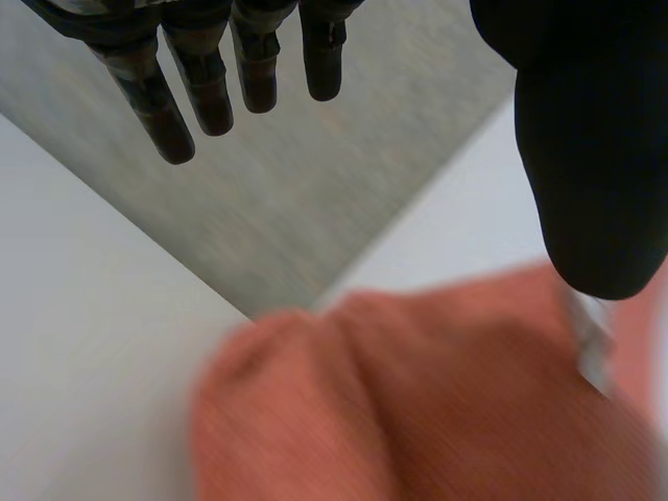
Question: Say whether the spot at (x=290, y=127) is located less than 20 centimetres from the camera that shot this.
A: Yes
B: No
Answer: B

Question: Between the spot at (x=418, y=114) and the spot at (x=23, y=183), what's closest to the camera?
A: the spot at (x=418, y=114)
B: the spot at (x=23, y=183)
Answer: B

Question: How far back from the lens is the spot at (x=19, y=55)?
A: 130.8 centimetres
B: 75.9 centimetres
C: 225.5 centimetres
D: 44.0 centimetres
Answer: D

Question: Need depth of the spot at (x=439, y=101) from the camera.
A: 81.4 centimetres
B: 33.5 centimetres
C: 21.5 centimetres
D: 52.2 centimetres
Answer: D

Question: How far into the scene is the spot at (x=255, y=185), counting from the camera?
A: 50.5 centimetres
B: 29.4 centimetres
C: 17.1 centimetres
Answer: A

